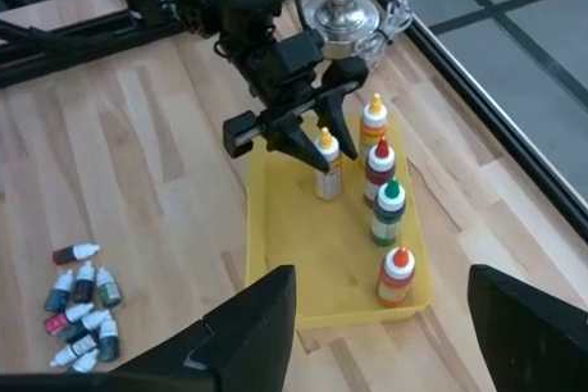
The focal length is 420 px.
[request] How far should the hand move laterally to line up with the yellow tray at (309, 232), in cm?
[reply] left 6.2 cm
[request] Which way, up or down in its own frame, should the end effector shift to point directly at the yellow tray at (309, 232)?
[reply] down
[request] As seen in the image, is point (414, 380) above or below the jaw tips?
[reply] below
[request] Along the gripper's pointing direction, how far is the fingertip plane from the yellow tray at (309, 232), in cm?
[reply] 37.7 cm
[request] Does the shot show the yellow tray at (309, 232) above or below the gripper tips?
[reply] above
